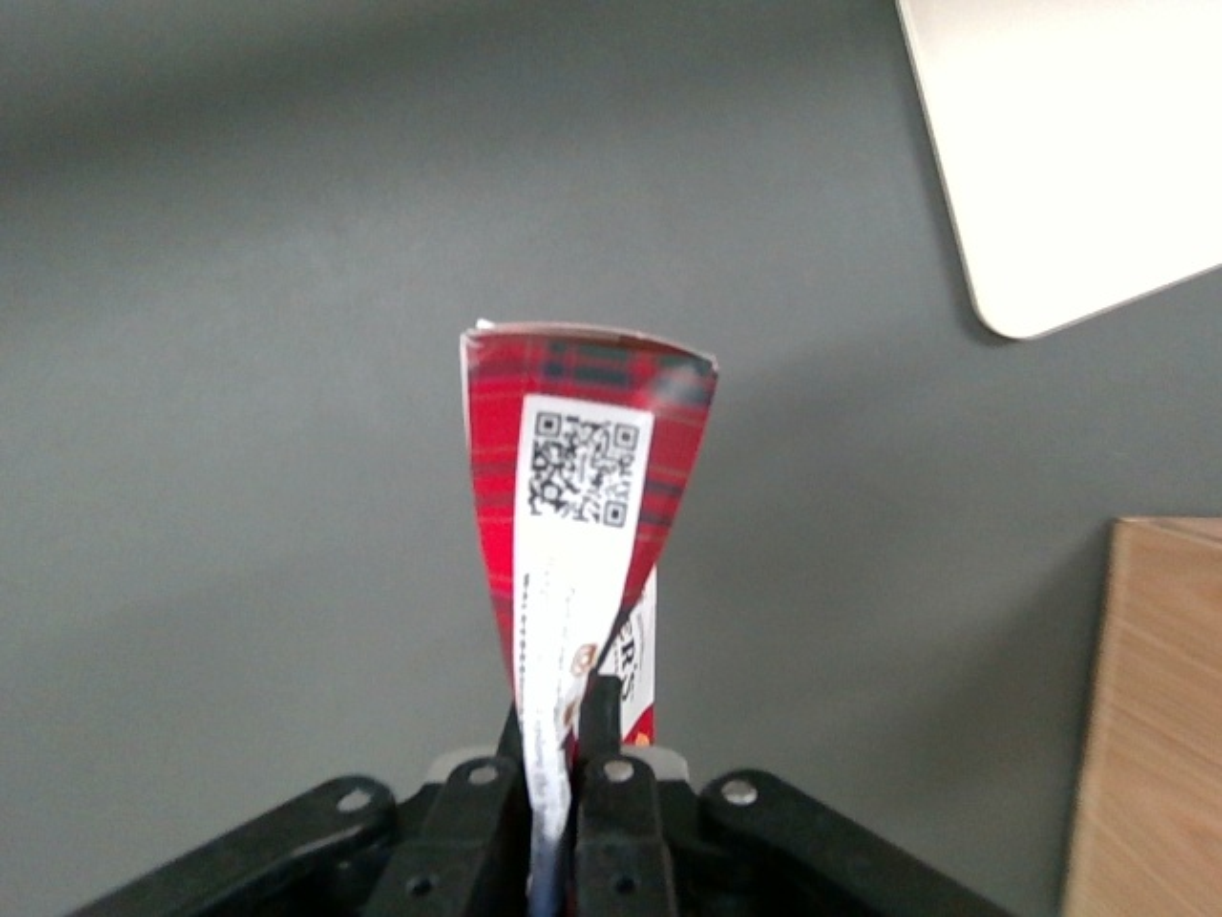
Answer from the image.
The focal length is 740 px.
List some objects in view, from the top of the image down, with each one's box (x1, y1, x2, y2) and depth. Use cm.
- white board: [897, 0, 1222, 338]; 49.3 cm
- wooden box: [1064, 518, 1222, 917]; 51.0 cm

